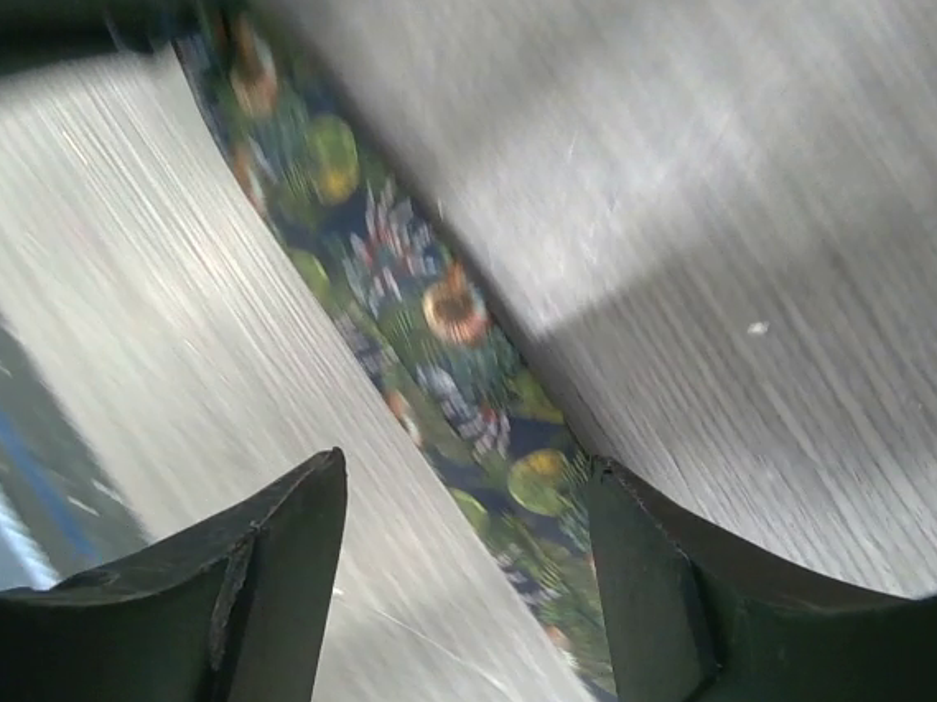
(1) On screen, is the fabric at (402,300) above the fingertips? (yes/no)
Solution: Yes
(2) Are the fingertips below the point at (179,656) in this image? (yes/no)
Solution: No
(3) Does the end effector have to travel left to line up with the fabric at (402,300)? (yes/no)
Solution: Yes
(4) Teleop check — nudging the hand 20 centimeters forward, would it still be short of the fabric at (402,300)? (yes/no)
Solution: No
